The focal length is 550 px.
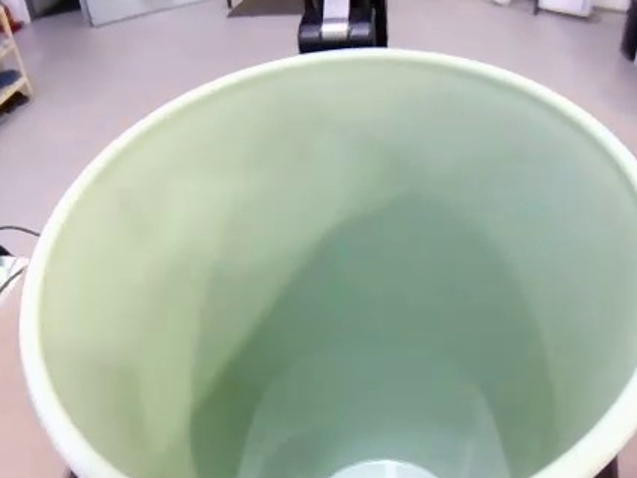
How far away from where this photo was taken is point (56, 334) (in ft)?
0.267

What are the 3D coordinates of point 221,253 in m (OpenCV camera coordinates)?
(-0.023, 0.003, 0.127)

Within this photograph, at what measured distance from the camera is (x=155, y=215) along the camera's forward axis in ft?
0.368

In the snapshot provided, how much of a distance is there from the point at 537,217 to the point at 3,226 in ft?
7.510

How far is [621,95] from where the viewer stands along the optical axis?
224.3 cm

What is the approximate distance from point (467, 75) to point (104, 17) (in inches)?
166.61

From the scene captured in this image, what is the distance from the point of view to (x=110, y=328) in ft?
0.325

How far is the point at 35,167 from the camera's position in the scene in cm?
225.6

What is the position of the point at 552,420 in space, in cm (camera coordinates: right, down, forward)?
(5.0, 3.8, 10.4)

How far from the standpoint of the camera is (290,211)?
0.131 m

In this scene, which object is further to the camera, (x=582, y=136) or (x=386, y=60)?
(x=386, y=60)

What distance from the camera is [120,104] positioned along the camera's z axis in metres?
2.573

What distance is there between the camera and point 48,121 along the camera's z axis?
8.456 feet

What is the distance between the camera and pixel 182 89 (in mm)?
2594

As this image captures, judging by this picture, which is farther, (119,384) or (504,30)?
(504,30)

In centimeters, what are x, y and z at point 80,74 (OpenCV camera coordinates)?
(-143.4, -100.8, 298.4)

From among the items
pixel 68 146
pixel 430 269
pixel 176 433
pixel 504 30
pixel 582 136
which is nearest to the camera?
pixel 582 136

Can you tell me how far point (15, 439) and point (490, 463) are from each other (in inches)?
12.16

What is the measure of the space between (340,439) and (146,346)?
0.082 metres

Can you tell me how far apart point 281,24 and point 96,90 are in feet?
3.702

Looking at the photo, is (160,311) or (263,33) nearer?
(160,311)

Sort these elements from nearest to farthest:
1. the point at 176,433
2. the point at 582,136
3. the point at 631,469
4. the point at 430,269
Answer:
1. the point at 582,136
2. the point at 176,433
3. the point at 430,269
4. the point at 631,469

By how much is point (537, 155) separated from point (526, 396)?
0.057 meters
